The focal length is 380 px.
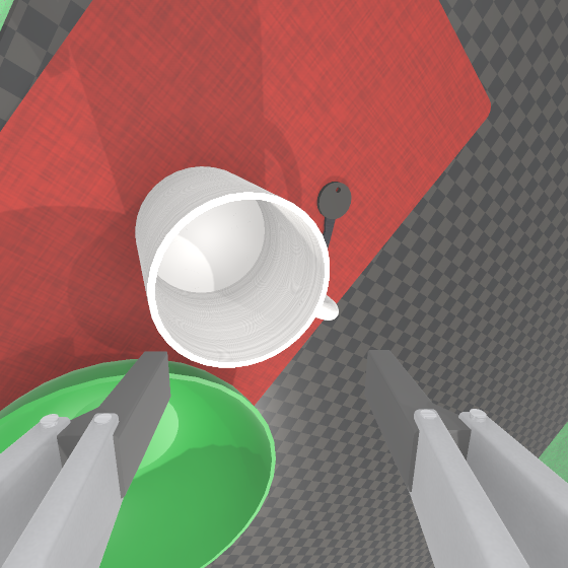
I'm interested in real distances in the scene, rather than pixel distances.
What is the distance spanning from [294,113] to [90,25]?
119mm

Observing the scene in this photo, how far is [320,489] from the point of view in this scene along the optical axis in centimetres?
41.4

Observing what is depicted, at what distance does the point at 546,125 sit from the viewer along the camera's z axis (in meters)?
0.337

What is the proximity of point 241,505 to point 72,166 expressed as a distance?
10.33 inches

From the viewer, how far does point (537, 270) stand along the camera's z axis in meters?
0.416

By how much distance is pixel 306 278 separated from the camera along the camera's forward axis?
0.682ft

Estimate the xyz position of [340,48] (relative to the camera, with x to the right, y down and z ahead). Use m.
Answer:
(0.036, -0.151, 0.240)

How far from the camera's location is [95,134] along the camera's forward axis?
0.206 metres

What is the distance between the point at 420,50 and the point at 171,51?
0.558 feet

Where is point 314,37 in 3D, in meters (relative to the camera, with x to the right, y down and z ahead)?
(0.019, -0.152, 0.231)

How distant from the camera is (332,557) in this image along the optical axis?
1.574 ft

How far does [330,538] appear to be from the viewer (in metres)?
0.460

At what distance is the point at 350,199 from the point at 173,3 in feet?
0.526

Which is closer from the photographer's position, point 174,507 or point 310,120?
point 310,120

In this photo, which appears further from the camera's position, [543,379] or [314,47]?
[543,379]

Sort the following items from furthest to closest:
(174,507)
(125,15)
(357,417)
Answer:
(357,417)
(174,507)
(125,15)

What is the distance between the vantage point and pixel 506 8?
0.908 ft
